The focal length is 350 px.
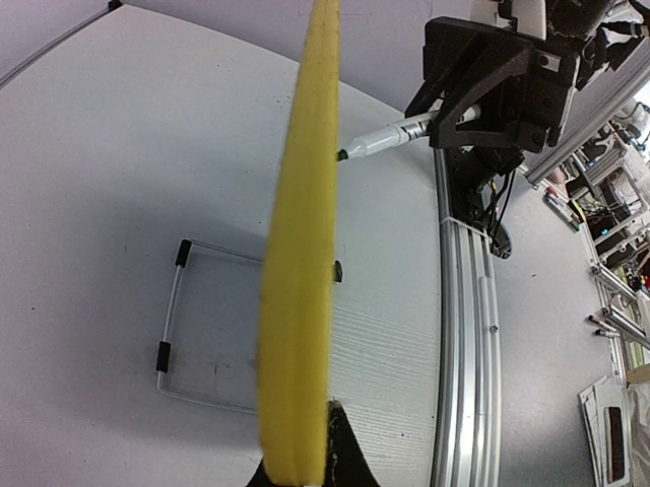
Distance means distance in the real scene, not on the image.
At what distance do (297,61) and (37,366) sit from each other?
65.6 centimetres

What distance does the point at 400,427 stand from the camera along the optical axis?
1.046 feet

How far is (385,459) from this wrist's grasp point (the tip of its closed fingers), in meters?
0.273

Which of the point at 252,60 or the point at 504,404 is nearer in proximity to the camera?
the point at 504,404

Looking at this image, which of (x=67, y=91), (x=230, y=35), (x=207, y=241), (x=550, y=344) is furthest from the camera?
(x=230, y=35)

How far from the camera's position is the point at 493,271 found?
49.3 centimetres

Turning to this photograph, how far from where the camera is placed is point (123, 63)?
0.441 metres

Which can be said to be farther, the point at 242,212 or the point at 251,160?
the point at 251,160

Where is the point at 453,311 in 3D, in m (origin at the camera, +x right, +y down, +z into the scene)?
(0.178, 0.097, 0.418)

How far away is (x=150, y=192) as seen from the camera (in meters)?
0.352

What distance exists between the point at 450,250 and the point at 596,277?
0.543 m

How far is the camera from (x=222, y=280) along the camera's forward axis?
33.4 centimetres

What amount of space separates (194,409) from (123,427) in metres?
0.066

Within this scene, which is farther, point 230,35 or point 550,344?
point 230,35

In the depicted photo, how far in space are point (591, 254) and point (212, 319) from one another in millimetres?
922

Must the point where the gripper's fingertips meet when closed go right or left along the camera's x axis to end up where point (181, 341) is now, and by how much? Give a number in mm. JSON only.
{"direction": "left", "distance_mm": 123}

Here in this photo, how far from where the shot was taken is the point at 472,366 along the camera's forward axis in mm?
381

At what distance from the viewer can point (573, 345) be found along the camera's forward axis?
49.1 centimetres

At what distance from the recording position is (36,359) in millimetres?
220

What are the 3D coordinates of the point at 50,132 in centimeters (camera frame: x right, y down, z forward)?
(-33.7, -13.3, 33.4)

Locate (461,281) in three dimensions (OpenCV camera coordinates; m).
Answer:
(0.203, 0.062, 0.453)

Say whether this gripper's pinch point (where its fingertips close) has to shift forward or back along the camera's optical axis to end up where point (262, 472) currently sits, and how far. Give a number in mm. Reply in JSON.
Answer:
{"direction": "back", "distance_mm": 35}

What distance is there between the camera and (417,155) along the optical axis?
1.938 ft

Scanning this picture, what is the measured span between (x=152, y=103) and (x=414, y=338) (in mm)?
459

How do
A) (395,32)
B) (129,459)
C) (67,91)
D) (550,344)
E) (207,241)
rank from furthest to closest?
(395,32) → (550,344) → (67,91) → (207,241) → (129,459)

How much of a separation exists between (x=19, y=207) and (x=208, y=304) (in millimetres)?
240

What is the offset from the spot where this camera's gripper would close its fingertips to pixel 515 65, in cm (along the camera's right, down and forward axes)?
(10.4, -14.2, 5.2)
